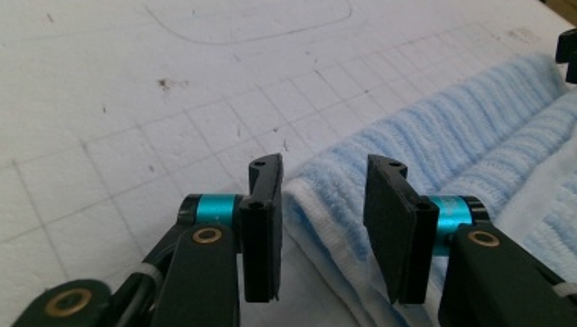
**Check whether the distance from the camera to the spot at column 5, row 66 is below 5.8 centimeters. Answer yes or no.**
No

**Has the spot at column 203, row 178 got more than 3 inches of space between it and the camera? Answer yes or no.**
Yes

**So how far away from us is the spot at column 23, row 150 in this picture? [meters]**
0.107

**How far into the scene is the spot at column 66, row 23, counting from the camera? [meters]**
0.145

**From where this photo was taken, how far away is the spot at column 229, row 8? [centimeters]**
19.2

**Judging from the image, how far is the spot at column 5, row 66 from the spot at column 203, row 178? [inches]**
3.3

